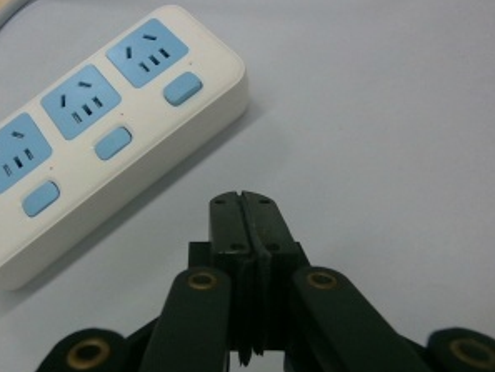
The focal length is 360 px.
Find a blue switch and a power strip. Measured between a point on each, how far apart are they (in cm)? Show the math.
Blue switch: at (184, 87), depth ≈ 17.2 cm
Power strip: at (42, 179), depth ≈ 17.0 cm
Gap across the image ≈ 8.0 cm
Depth gap = 17.2 − 17.0 = 0.2 cm
Straight-line distance = √(gap across the image² + depth gap²) = √(8.0² + 0.2²) = 8.0 cm
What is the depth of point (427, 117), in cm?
17.8
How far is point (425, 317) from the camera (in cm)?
14.8
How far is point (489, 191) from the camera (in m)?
0.161
